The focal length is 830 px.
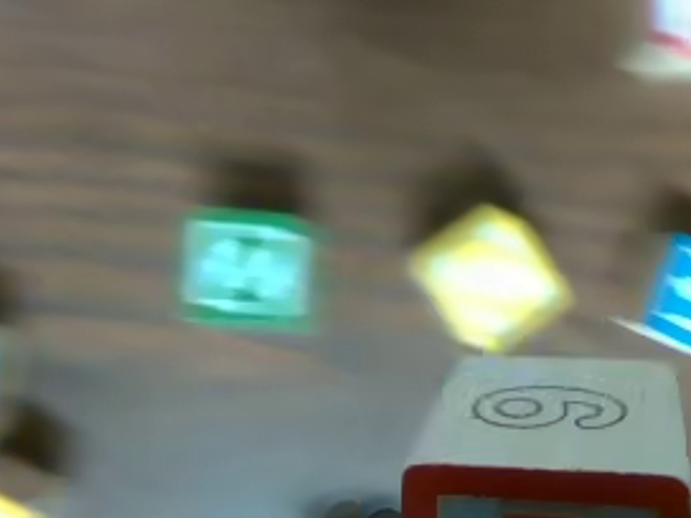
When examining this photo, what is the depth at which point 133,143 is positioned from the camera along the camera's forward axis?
0.258 m

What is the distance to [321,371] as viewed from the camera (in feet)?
0.843

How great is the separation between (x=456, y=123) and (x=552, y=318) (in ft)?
0.226

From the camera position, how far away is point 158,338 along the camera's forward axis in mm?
257

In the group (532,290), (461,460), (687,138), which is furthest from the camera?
(687,138)

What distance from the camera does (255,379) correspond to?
25.7 cm

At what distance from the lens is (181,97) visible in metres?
0.258

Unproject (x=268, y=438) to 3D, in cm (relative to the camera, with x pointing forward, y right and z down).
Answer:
(25.7, -2.2, 5.4)

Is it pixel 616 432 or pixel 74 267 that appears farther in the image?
pixel 74 267

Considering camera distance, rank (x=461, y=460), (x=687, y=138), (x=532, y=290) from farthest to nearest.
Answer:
(x=687, y=138) → (x=532, y=290) → (x=461, y=460)

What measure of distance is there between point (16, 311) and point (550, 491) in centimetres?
20.8

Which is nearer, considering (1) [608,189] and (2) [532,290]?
(2) [532,290]

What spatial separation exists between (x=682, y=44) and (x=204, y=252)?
146mm

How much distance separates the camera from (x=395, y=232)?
0.257m

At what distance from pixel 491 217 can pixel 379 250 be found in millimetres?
43

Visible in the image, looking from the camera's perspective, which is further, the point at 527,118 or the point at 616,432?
the point at 527,118

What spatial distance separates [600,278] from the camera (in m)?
0.256

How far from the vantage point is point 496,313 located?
0.227 metres

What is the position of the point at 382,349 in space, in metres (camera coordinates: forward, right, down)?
(0.257, 0.012, 0.028)

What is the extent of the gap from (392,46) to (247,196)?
63 mm

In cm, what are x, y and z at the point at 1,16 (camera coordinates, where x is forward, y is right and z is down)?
(25.9, -9.4, -6.9)

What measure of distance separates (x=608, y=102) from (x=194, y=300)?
14.0cm

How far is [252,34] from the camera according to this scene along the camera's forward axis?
258 millimetres
